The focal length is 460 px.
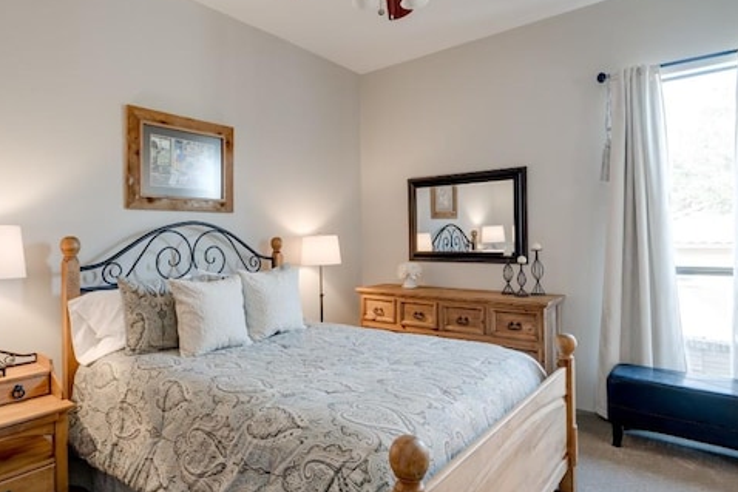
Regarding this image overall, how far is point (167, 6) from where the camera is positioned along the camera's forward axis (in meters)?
2.93

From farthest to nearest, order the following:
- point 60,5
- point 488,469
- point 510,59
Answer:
point 510,59
point 60,5
point 488,469

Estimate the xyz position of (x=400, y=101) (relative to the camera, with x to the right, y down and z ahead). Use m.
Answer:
(0.29, -1.40, 4.44)

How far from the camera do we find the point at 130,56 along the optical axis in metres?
2.74

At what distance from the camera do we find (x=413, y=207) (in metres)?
4.33

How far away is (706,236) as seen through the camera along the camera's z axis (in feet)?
10.6

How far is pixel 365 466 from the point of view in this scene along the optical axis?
1.31 meters

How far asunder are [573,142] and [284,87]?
2327mm

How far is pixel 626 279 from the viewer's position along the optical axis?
131 inches

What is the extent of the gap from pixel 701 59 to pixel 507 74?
1250 mm

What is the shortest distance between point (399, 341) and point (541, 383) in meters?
0.72

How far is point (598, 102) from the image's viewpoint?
348cm

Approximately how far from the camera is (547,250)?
146 inches

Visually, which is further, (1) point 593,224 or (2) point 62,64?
(1) point 593,224

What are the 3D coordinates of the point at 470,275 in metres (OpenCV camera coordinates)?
(0.85, 0.25, 4.04)

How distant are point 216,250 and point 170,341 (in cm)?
106

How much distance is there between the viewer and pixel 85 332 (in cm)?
228

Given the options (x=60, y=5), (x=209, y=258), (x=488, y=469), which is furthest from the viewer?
(x=209, y=258)

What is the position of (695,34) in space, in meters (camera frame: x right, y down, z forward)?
(2.09, -1.37, 3.14)

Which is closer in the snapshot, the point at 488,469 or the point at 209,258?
the point at 488,469

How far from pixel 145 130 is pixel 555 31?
10.1 ft

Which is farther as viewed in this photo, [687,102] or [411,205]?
[411,205]

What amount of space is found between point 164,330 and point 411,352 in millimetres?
1271
